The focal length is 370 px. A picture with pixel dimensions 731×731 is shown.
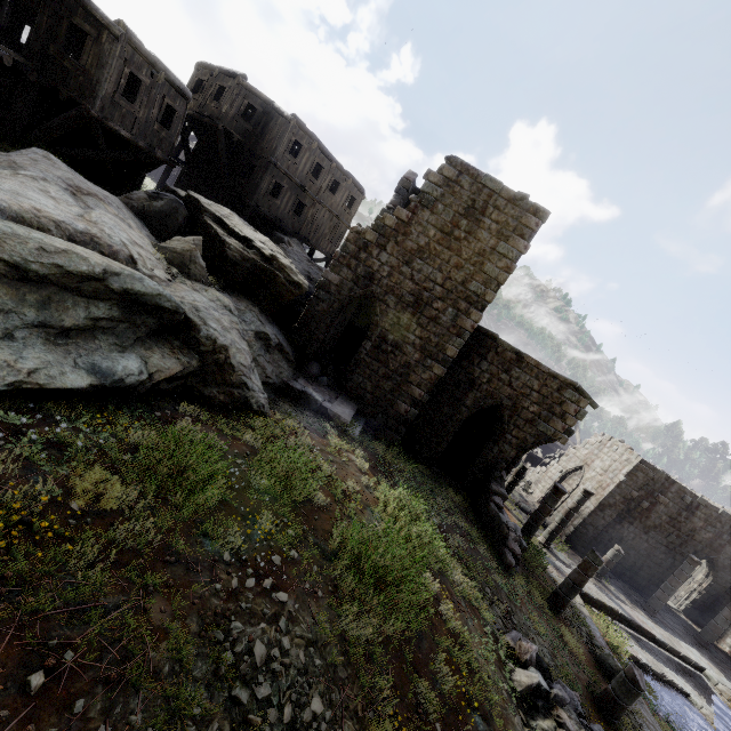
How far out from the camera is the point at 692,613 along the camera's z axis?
903 inches

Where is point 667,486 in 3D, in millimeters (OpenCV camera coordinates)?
(17965, 7166, 21734)

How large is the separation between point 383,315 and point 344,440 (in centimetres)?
517

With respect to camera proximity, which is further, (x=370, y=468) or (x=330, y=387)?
(x=330, y=387)

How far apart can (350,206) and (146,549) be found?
1150 inches

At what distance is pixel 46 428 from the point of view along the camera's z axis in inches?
188

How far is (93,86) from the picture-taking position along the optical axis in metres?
12.6

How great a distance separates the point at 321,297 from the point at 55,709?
12.9 m

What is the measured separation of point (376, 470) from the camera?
36.4 ft

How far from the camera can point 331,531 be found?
267 inches

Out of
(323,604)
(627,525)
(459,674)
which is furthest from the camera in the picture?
(627,525)

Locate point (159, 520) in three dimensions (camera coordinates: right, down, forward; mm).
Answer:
(-2527, 1897, 4480)

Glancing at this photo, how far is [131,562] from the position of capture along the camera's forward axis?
12.3 ft

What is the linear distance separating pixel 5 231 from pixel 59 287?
986mm

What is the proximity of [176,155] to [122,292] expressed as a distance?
2544cm

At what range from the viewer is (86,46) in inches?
490

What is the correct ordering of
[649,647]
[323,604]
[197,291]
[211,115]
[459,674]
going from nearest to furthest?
[323,604] → [459,674] → [197,291] → [649,647] → [211,115]

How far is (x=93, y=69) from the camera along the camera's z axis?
12617mm

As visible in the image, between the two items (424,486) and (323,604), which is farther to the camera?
(424,486)

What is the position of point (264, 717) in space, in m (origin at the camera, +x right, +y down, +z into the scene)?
(-1.01, 3.52, 3.65)

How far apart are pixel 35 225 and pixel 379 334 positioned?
10.2 meters

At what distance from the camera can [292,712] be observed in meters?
3.82

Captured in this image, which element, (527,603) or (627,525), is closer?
(527,603)
